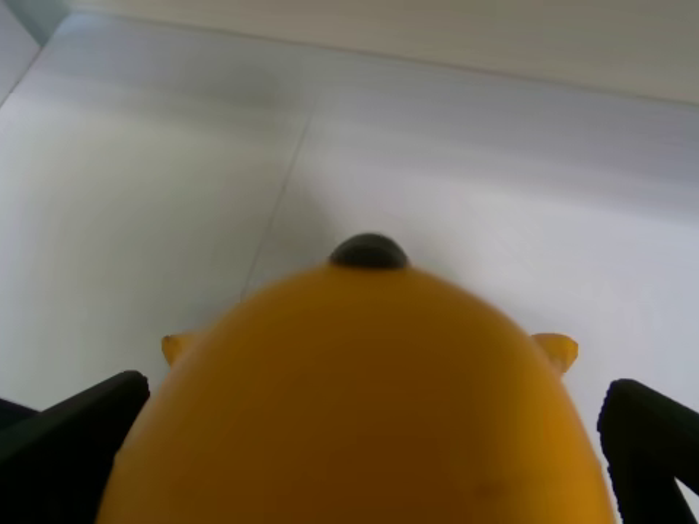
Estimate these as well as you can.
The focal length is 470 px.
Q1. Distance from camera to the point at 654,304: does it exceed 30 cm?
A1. Nope.

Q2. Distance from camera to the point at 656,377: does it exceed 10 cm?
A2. Yep.

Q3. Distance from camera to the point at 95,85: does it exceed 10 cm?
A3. Yep.

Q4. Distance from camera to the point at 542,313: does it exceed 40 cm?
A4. Nope.

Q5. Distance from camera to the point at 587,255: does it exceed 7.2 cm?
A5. Yep.

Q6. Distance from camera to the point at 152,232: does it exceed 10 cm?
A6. Yep.

